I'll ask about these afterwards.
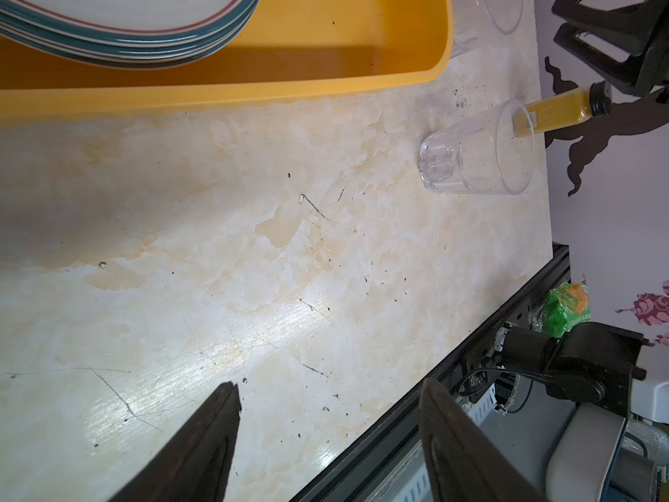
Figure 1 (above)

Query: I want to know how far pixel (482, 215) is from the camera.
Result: It's roughly 411 millimetres from the lens.
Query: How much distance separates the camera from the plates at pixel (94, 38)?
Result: The depth is 123 millimetres.
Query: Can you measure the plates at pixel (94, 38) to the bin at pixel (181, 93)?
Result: 50 millimetres or so.
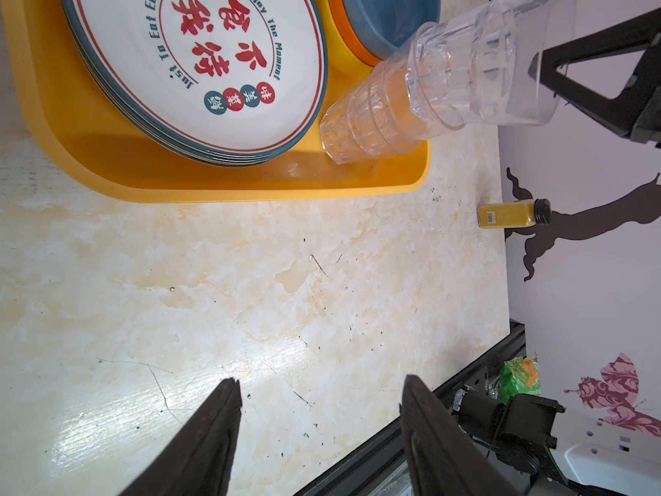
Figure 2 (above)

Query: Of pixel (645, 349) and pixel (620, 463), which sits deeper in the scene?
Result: Pixel (645, 349) lies farther out.
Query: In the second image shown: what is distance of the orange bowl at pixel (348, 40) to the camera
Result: Roughly 262 millimetres.
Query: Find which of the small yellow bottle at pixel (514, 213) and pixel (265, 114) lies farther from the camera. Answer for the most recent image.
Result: Probably the small yellow bottle at pixel (514, 213).
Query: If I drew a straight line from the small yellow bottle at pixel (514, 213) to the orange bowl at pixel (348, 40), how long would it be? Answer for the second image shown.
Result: Roughly 421 millimetres.
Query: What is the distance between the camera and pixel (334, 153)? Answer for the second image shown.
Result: The camera is 320 millimetres from pixel (334, 153).
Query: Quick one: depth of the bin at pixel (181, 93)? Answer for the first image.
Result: 120 millimetres or so.
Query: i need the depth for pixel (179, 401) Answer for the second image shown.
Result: Close to 237 millimetres.
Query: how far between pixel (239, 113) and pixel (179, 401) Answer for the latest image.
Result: Roughly 238 millimetres in a straight line.
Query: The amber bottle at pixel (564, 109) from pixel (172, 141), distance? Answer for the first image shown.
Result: About 493 millimetres, straight-line.
